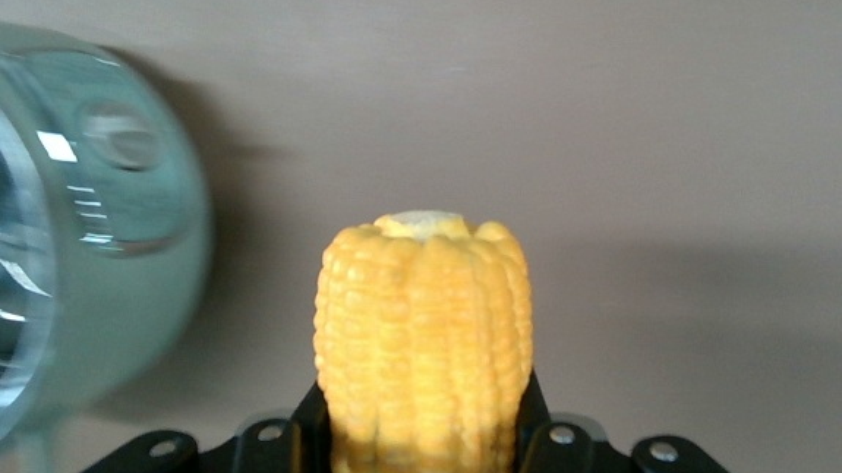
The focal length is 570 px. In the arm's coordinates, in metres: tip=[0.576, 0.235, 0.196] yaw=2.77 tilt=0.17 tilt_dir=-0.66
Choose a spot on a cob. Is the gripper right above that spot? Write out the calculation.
Cob: at (423, 362)
Going straight down, the gripper lands at: (434, 387)
Gap right in the picture ≈ 0.008 m
Gap up in the picture ≈ 0.026 m
Picture right, in the arm's axes = (cos(yaw), sin(yaw)) = (cos(2.77), sin(2.77)) = (-0.932, 0.363)
Picture up, in the arm's axes = (-sin(yaw), cos(yaw)) = (-0.363, -0.932)
Move = gap right * picture right + gap up * picture up = 0.008 * (-0.932, 0.363) + 0.026 * (-0.363, -0.932) = (-0.017, -0.021) m
Target = tip + move = (0.576, 0.235) + (-0.017, -0.021) = (0.559, 0.214) m
Length of the move = sqrt((-0.017)^2 + (-0.021)^2) = 0.027 m
Lined up (within 0.02 m)? 0.027 >= 0.02, so no
